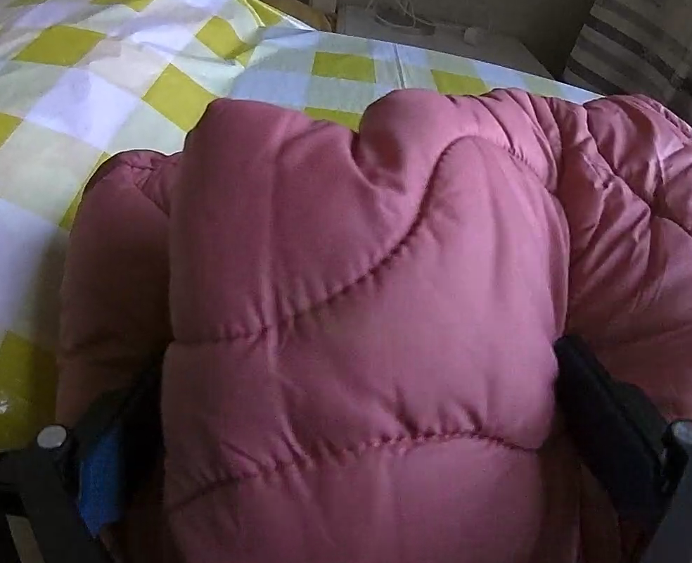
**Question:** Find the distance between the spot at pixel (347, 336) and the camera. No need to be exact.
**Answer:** 79 mm

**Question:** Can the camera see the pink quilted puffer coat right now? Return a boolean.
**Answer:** true

